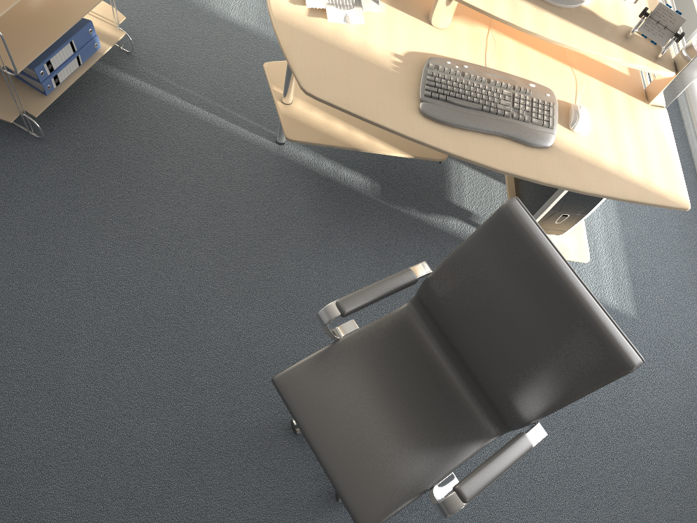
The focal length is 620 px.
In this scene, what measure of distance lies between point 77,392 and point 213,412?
47cm

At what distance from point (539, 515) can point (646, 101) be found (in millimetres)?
1537

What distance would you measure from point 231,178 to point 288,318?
0.66 m

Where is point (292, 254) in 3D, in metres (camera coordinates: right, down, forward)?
(-0.22, -0.03, 2.51)

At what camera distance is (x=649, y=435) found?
97.4 inches

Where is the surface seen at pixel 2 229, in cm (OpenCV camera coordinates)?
(-130, -12, 232)

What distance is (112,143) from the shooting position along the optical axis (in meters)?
2.56

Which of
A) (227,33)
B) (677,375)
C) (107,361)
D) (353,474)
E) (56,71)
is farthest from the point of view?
(227,33)

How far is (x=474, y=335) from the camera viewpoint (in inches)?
66.6

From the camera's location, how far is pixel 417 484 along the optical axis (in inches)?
66.4

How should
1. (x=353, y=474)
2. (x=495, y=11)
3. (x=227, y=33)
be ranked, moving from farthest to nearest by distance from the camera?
(x=227, y=33) → (x=495, y=11) → (x=353, y=474)

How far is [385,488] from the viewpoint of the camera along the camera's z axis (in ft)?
5.45

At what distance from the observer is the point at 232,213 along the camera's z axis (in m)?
2.53

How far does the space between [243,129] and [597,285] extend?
1693mm

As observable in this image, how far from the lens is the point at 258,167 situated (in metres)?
2.64

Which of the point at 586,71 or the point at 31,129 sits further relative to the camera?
the point at 31,129

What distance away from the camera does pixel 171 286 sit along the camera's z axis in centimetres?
235

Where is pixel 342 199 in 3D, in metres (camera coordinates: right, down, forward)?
(-0.03, -0.27, 2.66)

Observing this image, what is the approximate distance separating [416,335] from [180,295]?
950 millimetres

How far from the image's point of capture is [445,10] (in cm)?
209

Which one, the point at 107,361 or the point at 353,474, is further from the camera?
the point at 107,361

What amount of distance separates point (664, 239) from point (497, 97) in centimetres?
137

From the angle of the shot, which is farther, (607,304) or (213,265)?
(607,304)
